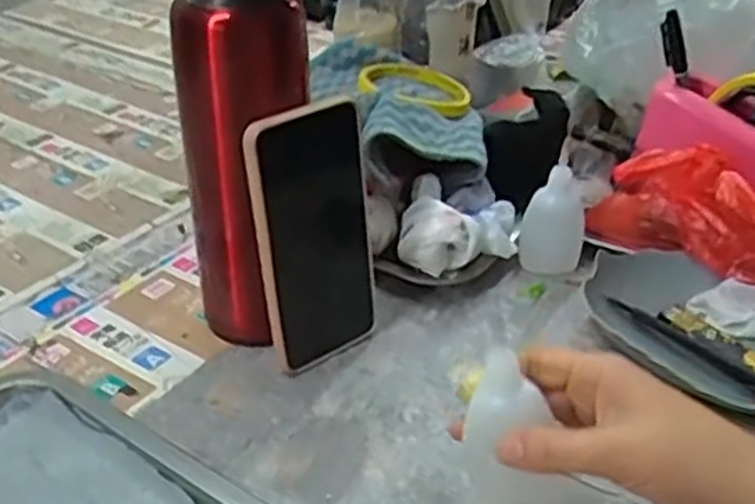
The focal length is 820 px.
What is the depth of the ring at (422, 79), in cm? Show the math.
Opposite edges: (360, 71), (471, 103)
Real span ≈ 9.6 cm
Span in the image = √((471 - 360)² + (103 - 71)²) = 116 px
Distance = focal length × real span / span in the image = 820 × 9.6 / 116 = 67.9 cm
